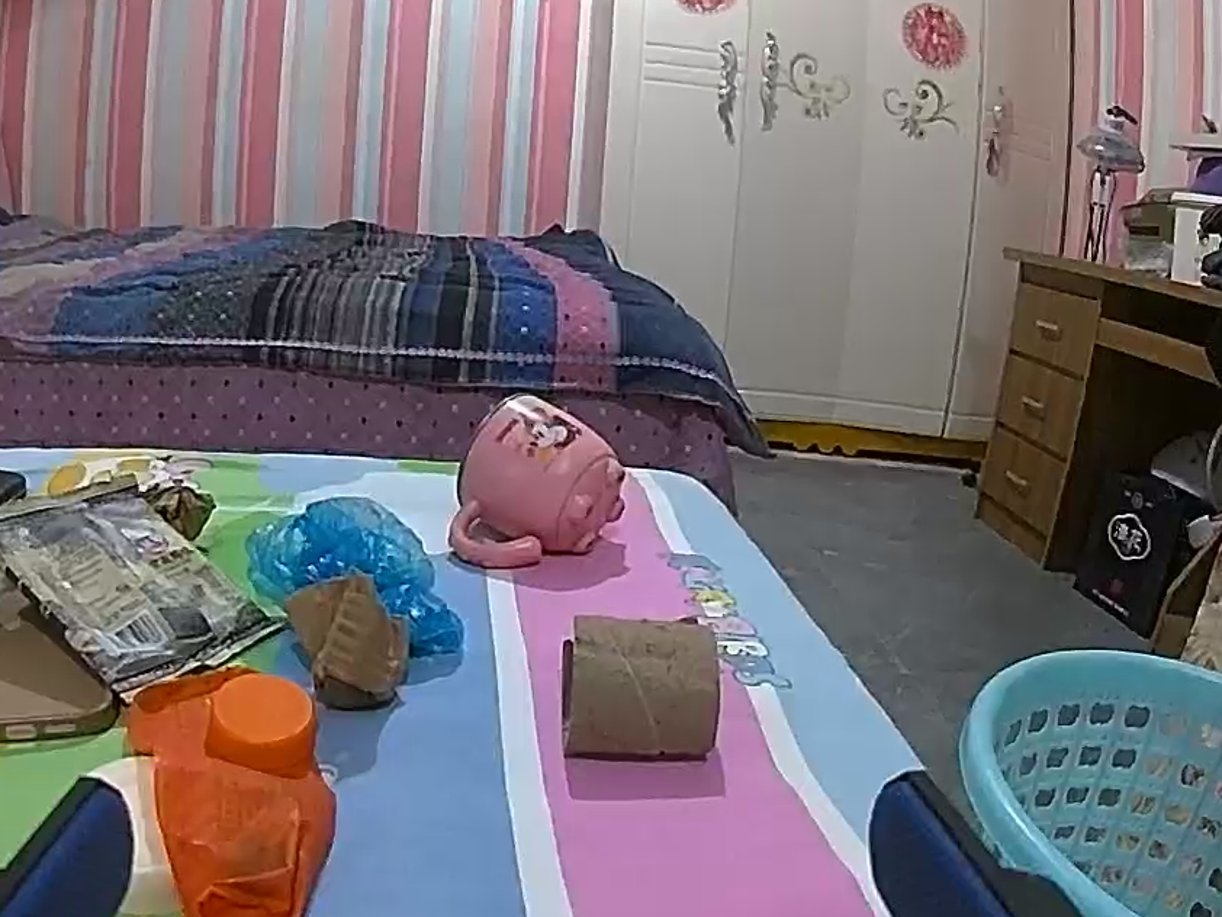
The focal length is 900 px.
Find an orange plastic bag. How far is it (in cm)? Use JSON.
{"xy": [231, 740], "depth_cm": 29.6}
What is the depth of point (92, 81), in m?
2.866
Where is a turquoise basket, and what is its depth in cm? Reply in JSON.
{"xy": [1206, 819], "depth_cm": 34.6}
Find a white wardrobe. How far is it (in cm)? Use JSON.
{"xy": [843, 0], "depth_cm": 226.0}
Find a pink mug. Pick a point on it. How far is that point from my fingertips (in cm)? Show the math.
Where the fingertips would meet: at (504, 763), depth ~ 12.9 cm
Pink mug: at (537, 472), depth ~ 47.9 cm
Ahead = object depth - fingertip depth = 47.9 - 12.9 = 35.0 cm
Right of the fingertips ~ 2.1 cm
Down from the fingertips ~ -6.1 cm
Distance = sqrt(ahead**2 + right**2 + down**2) = sqrt(35.0**2 + 2.1**2 + (-6.1)**2) = 35.6 cm
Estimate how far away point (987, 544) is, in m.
2.015
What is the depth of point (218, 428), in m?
1.253
